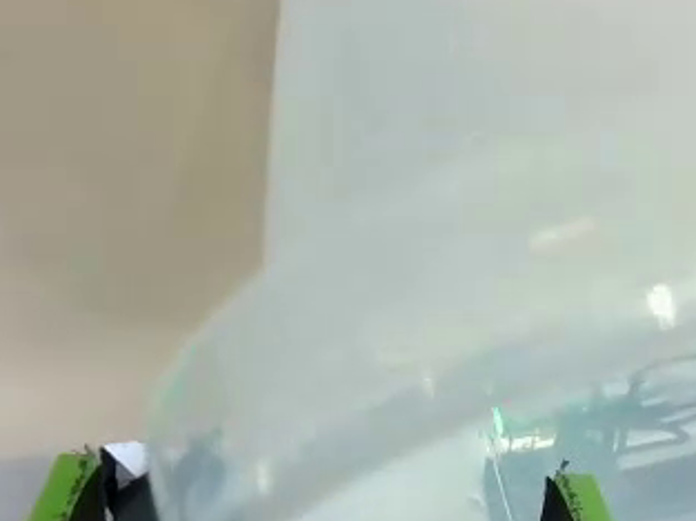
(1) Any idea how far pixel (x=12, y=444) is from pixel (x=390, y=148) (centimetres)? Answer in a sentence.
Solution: From pixel (x=12, y=444) to pixel (x=390, y=148) it is 17.0 centimetres.
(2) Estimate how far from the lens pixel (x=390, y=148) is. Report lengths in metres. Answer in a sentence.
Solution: Pixel (x=390, y=148) is at a depth of 0.167 metres.
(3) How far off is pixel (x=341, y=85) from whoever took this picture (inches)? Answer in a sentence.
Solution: Relative to the camera, pixel (x=341, y=85) sits at a depth of 6.0 inches.
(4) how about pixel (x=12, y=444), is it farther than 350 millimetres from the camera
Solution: no
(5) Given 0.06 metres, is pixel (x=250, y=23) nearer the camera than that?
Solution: no
